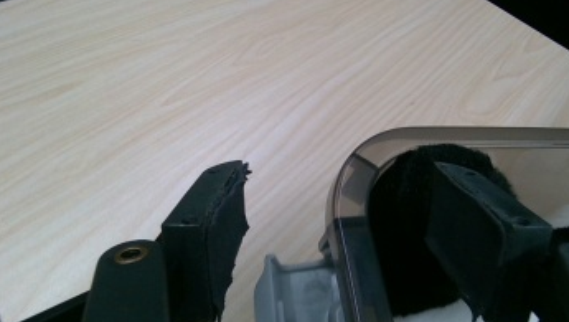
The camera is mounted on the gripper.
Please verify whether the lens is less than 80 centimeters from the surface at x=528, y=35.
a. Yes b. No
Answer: a
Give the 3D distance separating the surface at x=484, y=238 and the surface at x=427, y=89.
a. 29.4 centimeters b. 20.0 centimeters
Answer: a
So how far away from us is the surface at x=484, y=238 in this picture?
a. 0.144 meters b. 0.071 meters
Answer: b
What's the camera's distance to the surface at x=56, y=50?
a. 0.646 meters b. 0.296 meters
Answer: b
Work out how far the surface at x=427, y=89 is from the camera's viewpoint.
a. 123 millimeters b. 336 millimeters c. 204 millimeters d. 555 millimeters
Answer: b
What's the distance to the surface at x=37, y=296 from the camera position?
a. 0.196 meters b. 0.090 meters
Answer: a
